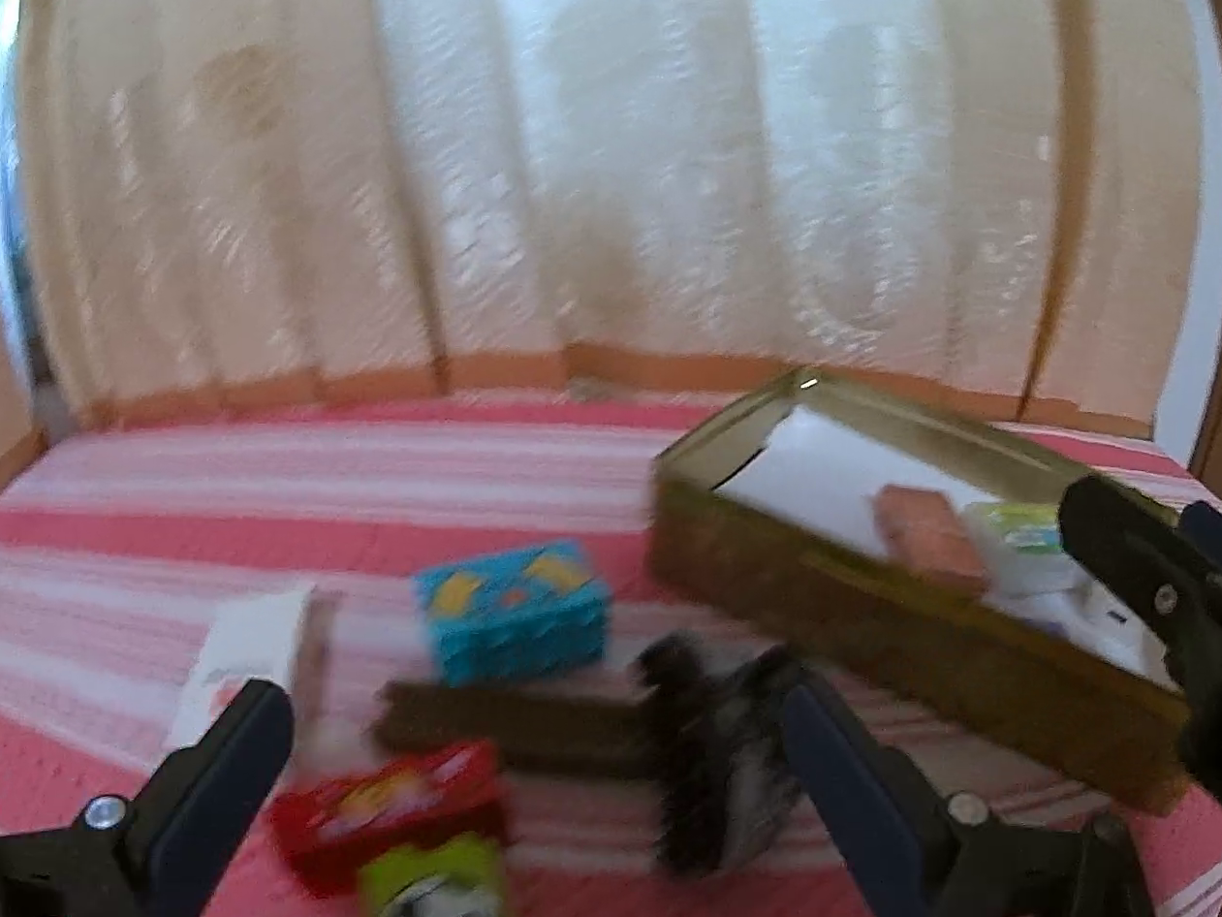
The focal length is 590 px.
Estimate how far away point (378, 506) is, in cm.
31.6
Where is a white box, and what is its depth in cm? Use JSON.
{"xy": [253, 663], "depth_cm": 18.2}
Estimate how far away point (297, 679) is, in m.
0.18
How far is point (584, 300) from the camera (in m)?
0.41
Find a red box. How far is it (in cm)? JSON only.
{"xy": [391, 815], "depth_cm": 13.1}
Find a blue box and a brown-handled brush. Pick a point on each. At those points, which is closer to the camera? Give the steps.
Blue box: at (512, 612), depth ≈ 19.7 cm
Brown-handled brush: at (631, 741), depth ≈ 16.8 cm
Depths: 16.8 < 19.7
Closer: brown-handled brush
